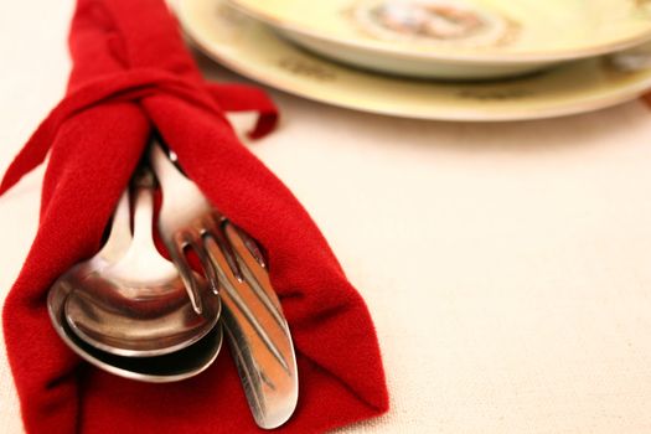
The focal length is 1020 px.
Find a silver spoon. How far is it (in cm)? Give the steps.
Location: (114, 362)
Edge pixels: (77, 265), (179, 380)
Size in pixels = √((179 - 77)² + (380 - 265)²) = 154 px
True size ≈ 4.3 cm
Distance = focal length × true size / size in pixels = 1020 × 4.3 / 154 = 28.5 cm
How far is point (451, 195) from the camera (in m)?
0.409
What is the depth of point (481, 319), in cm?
34.1
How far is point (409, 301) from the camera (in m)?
0.348
